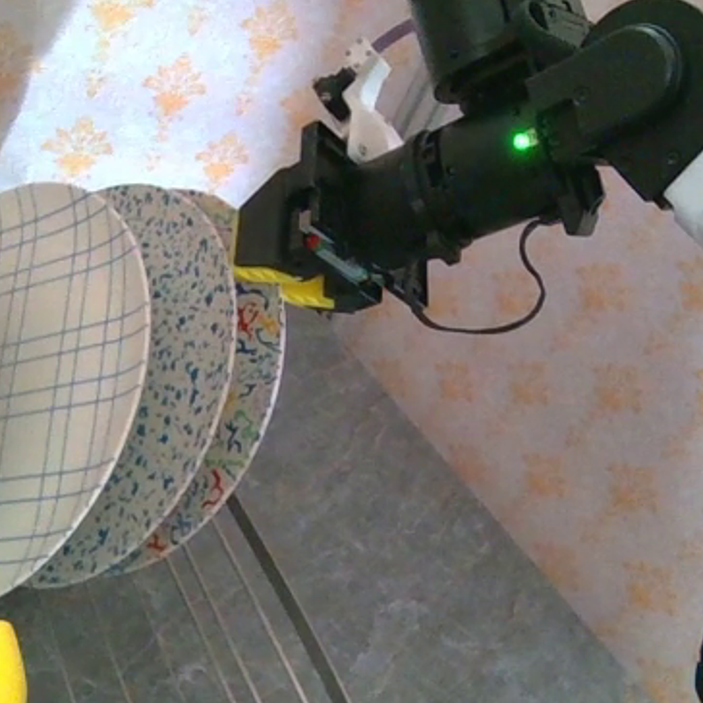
### If an object at the centre and the dish rack at (188, 702) were listed from left to right, would the dish rack at (188, 702) be listed before or after the centre object?
before

### If the robot kept only the left half of the image, would the blue-speckled plate at (178, 240) still be visible?
yes

